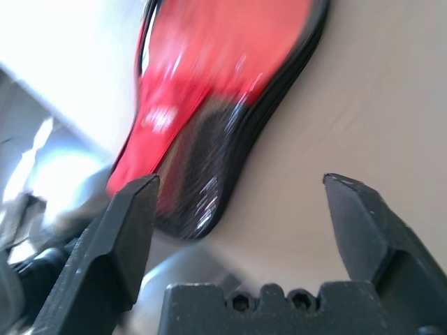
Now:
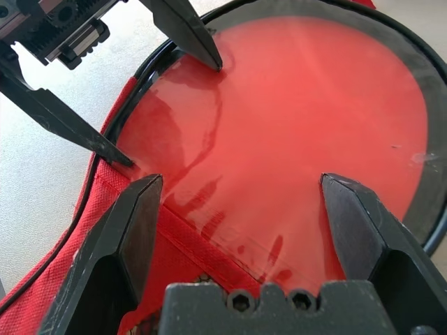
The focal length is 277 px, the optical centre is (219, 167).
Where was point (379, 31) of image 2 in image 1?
out of view
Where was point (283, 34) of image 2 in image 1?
out of view
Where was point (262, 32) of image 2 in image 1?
out of view
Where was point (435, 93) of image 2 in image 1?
out of view
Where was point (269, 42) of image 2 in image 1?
out of view
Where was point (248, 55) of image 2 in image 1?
out of view
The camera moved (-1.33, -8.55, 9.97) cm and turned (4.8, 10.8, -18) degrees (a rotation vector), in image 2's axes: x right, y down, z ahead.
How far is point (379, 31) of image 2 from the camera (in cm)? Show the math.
In image 1: out of view, so can't triangulate
Estimated depth ≈ 16.2 cm
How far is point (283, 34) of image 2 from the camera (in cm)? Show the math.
In image 1: out of view, so can't triangulate
Estimated depth ≈ 17.5 cm
